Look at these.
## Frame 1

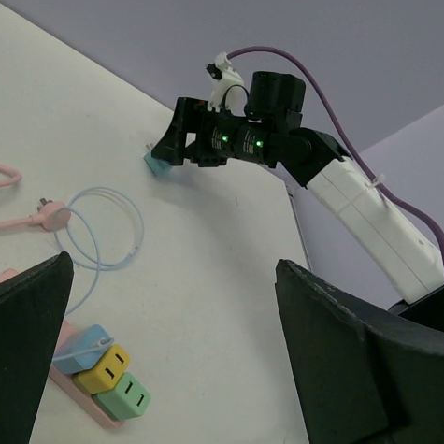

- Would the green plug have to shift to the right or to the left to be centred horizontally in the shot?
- right
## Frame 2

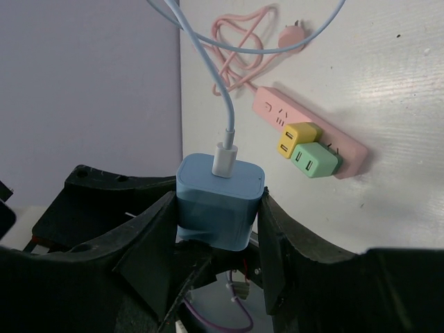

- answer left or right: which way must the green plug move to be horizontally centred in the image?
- left
